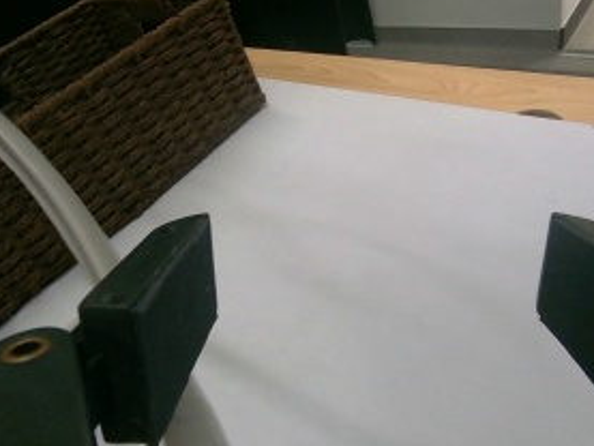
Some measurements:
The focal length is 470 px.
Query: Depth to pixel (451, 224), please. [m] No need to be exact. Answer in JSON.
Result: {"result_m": 0.31}
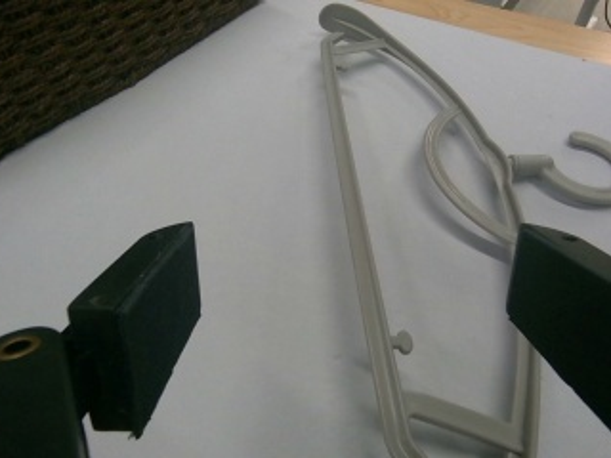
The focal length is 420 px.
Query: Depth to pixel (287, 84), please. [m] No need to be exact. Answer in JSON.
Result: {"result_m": 0.35}
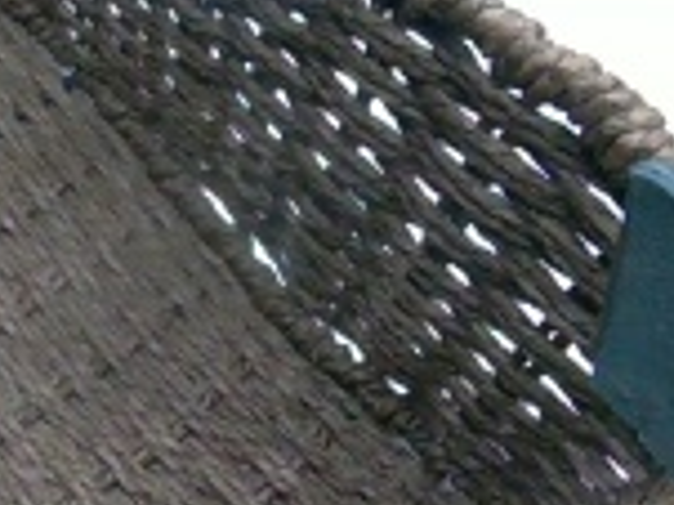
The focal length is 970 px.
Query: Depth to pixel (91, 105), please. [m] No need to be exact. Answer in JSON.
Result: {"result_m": 0.28}
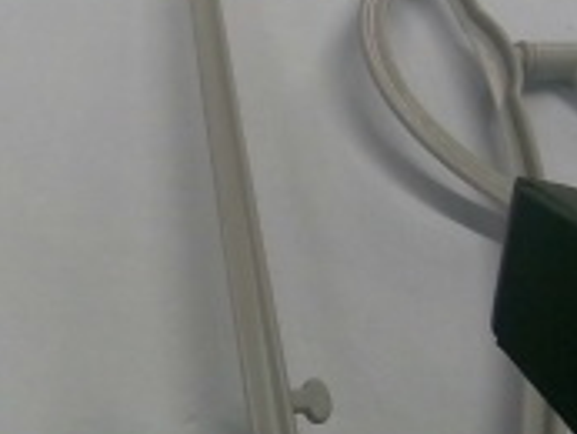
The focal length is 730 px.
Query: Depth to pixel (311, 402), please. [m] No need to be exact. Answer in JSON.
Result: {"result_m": 0.20}
